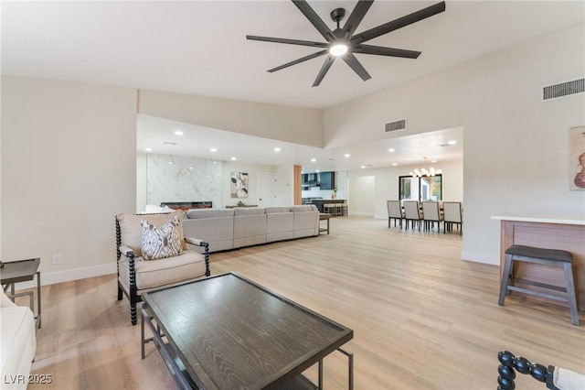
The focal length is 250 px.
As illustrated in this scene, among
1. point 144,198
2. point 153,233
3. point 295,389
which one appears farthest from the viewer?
point 144,198

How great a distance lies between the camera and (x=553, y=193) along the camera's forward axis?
10.8ft

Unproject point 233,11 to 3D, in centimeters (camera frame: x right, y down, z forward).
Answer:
(-57, -177, 239)

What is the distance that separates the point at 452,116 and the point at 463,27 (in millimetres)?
1571

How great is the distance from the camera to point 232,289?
1.89 meters

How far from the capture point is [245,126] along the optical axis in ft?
16.1

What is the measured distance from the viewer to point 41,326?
7.06ft

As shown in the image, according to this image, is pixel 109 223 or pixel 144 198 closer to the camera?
pixel 109 223

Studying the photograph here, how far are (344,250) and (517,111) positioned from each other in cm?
347

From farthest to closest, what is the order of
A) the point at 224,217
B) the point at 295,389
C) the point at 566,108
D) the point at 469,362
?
the point at 224,217
the point at 566,108
the point at 469,362
the point at 295,389

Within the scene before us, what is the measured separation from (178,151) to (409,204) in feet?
23.0

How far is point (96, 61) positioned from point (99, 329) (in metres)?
2.92

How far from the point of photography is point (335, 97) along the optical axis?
521 cm

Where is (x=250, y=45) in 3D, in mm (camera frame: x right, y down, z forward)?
(-496, -1781, 2957)

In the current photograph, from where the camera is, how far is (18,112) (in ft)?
10.0

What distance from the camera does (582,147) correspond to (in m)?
3.09

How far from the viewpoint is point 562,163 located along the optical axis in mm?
3225

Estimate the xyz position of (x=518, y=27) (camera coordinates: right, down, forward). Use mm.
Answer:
(2778, -2060, 3047)

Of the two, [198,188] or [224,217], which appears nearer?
[224,217]

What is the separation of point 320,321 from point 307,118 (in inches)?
207

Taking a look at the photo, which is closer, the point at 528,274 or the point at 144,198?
the point at 528,274

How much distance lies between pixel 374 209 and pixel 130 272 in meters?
10.8

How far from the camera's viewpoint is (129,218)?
274cm
